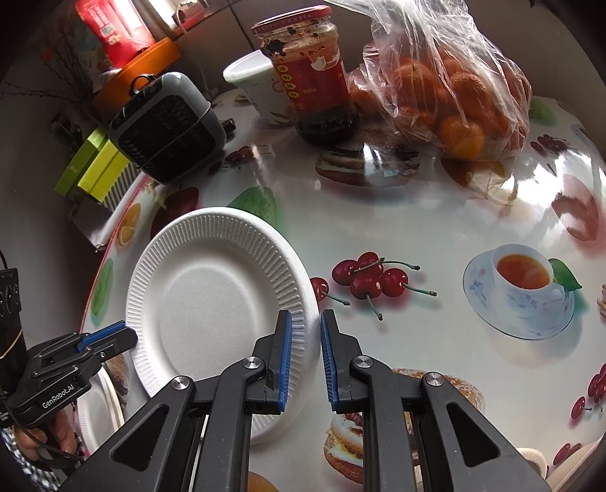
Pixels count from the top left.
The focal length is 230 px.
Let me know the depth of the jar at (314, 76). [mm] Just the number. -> 143
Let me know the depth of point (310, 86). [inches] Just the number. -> 6.0
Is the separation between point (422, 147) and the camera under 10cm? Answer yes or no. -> no
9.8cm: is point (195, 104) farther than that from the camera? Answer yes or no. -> yes
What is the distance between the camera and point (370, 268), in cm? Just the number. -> 14.8
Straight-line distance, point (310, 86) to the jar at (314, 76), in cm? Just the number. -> 1.1
